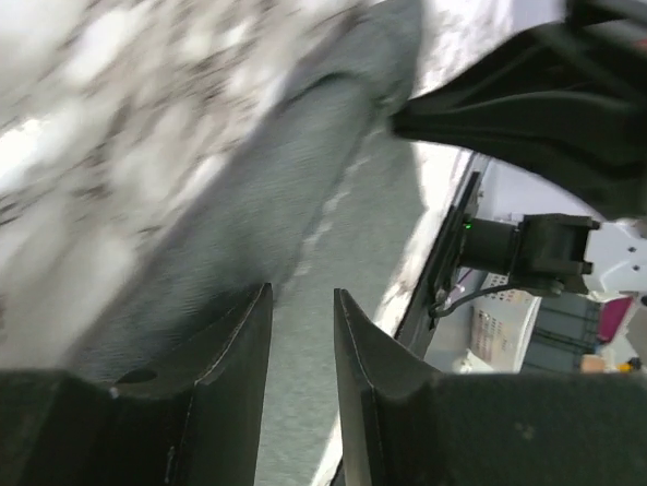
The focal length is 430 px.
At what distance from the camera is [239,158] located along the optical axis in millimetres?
148

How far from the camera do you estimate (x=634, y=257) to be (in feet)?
1.333

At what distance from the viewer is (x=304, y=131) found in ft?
0.519

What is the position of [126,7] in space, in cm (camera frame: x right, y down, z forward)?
(-4.7, -5.6, 10.0)

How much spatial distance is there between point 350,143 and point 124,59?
109 mm

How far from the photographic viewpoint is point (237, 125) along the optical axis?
14.3cm

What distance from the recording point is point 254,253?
0.150 metres

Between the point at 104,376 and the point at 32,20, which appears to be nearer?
the point at 32,20

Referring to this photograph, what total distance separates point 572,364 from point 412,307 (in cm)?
222.5

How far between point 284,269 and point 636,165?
136 millimetres

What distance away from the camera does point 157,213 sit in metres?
0.121

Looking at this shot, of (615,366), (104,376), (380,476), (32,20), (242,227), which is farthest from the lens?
(615,366)

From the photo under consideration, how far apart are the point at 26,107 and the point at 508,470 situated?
0.102 meters

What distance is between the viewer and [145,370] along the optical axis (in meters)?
0.078

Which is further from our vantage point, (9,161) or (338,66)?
(338,66)

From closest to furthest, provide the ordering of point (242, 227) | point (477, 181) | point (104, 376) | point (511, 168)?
1. point (104, 376)
2. point (242, 227)
3. point (477, 181)
4. point (511, 168)

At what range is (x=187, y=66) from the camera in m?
0.119

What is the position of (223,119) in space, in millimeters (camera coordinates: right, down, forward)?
(-32, -40, 137)

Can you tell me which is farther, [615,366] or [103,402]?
[615,366]

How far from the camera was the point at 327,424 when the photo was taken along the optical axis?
0.753ft

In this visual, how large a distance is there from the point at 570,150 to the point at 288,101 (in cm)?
11.3

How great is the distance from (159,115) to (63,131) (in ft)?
0.089

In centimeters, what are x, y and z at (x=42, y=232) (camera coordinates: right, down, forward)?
(-6.3, -0.2, 9.4)
